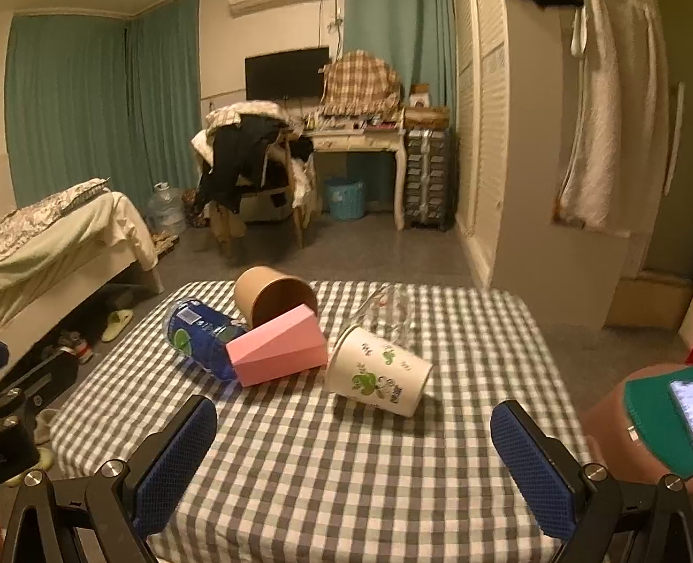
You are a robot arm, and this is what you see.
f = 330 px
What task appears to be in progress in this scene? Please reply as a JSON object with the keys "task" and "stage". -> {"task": "picking up or sorting objects on a table with a gripper", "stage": "gripper open, nothing held"}
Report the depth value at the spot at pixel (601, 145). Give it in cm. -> 79.6cm
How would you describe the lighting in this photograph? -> The room is lit by warm, somewhat dim indoor light.
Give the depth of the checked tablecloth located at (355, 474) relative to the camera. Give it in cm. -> 22.9cm
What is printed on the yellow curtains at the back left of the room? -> The curtains at the back left are teal rather than yellow, and no printed design is apparent on them.
